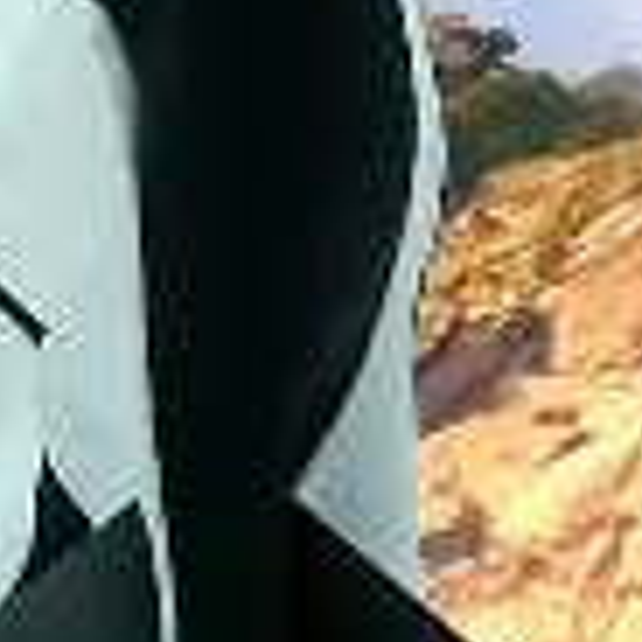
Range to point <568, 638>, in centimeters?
47 centimeters

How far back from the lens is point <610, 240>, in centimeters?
55 centimeters

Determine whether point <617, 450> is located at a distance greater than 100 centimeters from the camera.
no

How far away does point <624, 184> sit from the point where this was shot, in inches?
22 inches

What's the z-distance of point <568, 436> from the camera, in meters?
0.51 meters

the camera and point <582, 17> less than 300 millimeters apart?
no

